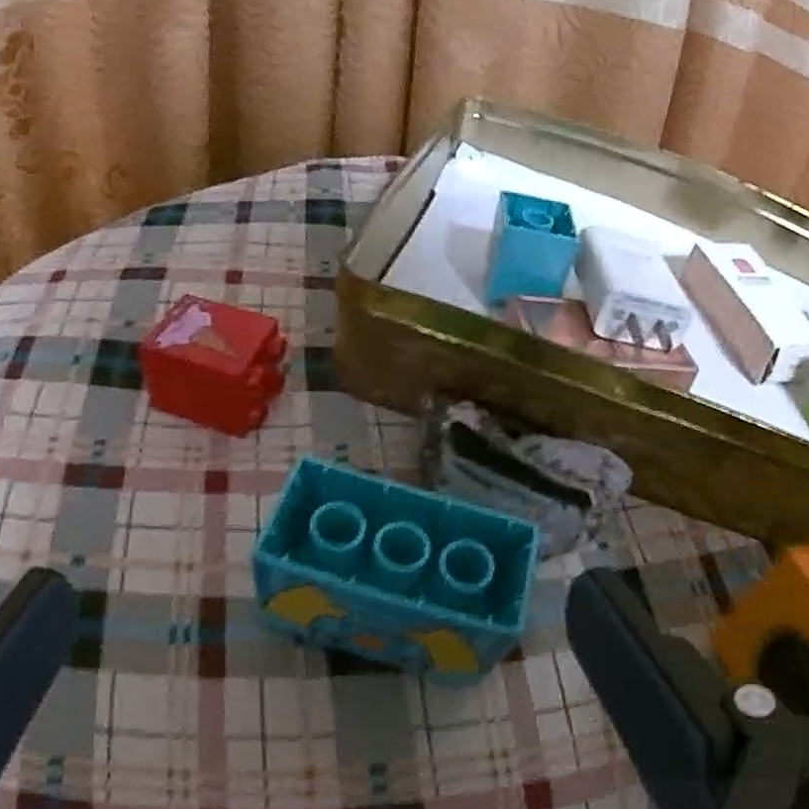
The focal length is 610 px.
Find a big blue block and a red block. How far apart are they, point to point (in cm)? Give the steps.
Big blue block: pixel (376, 567), depth ≈ 13.5 cm
Red block: pixel (212, 357), depth ≈ 19.3 cm
Gap in the image plane ≈ 7.1 cm
Depth gap = 19.3 - 13.5 = 5.8 cm
Total distance = √(gap in the image plane² + depth gap²) = √(7.1² + 5.8²) = 9.2 cm
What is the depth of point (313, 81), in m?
0.364
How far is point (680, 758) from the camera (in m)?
0.061
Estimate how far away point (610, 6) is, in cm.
29.9
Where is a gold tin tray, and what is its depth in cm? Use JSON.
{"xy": [707, 460], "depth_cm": 17.0}
